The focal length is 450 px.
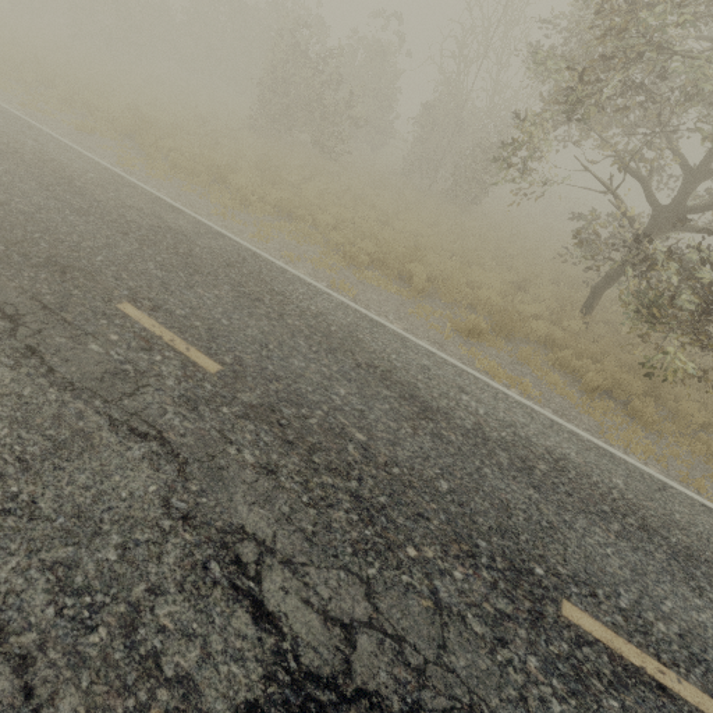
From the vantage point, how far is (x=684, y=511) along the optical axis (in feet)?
21.4

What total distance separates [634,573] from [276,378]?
171 inches

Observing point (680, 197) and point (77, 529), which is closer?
point (77, 529)

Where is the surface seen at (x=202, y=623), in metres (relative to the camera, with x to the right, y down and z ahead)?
(-1.05, 1.78, 3.09)

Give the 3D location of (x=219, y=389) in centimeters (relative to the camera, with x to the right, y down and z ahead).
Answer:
(-153, 35, 488)

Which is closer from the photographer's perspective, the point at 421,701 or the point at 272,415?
the point at 421,701

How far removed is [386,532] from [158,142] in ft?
39.5

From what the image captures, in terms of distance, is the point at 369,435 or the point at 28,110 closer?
the point at 369,435

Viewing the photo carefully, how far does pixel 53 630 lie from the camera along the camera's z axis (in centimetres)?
275

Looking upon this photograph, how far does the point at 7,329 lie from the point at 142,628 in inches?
133

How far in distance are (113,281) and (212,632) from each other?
455 centimetres

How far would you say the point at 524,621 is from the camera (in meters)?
4.05

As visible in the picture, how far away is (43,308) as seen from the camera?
4847 mm

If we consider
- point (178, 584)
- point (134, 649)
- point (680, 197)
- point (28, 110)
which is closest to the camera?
point (134, 649)

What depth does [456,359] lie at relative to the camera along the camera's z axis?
8172mm

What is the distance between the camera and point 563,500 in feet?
18.4

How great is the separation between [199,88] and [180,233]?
23951mm

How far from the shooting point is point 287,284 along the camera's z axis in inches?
306

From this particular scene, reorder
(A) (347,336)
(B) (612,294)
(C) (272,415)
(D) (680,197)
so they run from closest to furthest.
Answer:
1. (C) (272,415)
2. (A) (347,336)
3. (D) (680,197)
4. (B) (612,294)

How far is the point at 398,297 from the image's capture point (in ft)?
31.9

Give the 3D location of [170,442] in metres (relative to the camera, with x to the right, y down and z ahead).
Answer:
(-1.73, 0.78, 4.09)

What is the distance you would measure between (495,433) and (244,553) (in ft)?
12.8

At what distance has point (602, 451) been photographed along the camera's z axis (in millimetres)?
7095
